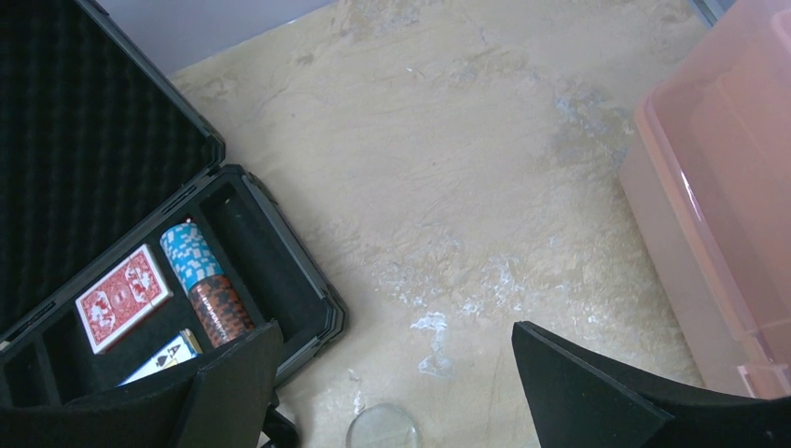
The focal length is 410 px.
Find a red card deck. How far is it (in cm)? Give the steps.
Location: (124, 296)
Endpoints: (85, 328), (158, 269)
Apparent size = √((158 - 85)² + (328 - 269)²) = 94 px
True size ≈ 9.1 cm
Distance = focal length × true size / apparent size = 410 × 9.1 / 94 = 39.7 cm
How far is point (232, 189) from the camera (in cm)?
42.2
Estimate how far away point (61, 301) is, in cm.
41.4
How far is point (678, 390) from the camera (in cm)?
7.7
